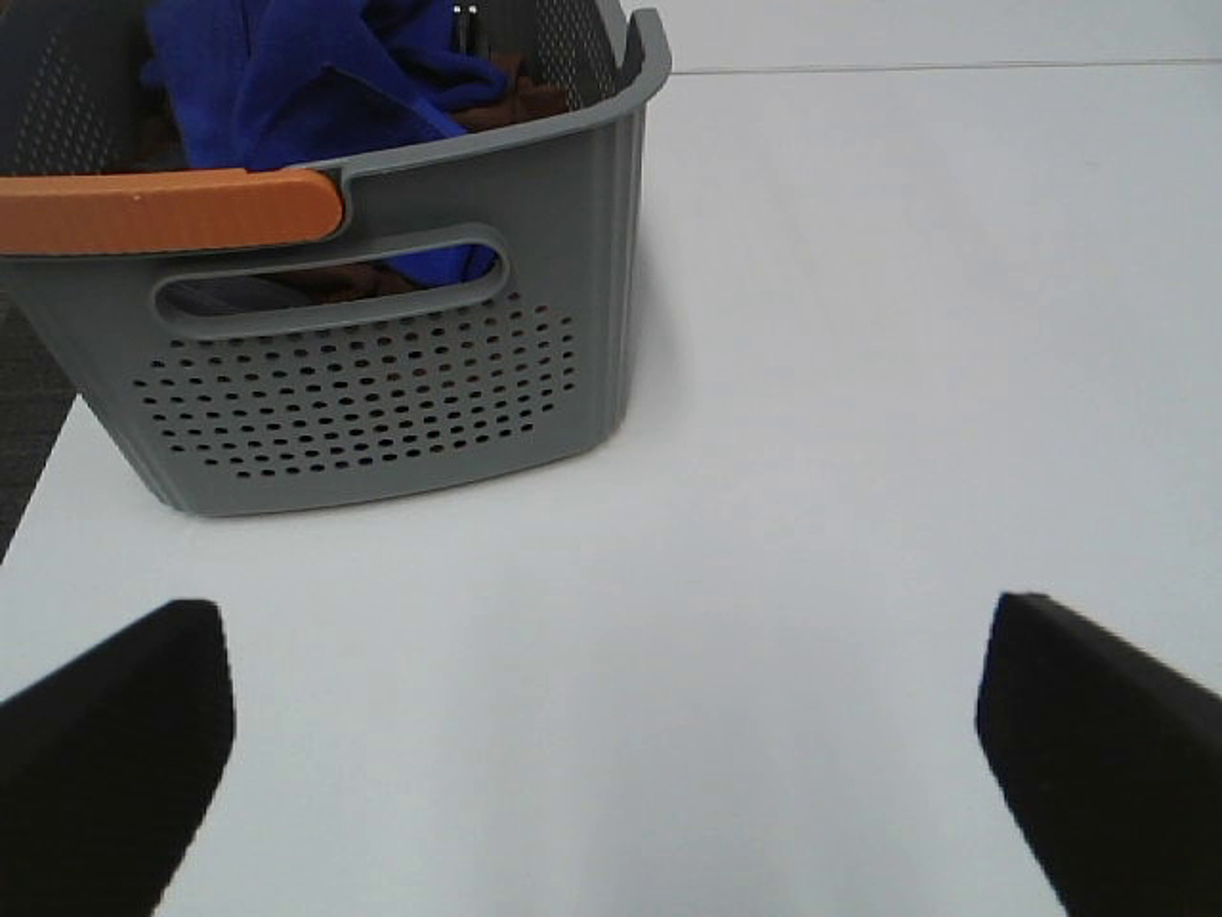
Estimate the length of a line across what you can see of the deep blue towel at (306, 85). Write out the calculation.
Physical size ≈ 20.3 cm
Edges: (147, 85), (506, 85)
Size in pixels = 506 − 147 = 359 px
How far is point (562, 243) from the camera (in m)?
0.347
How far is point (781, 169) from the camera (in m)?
0.621
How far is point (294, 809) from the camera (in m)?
0.354
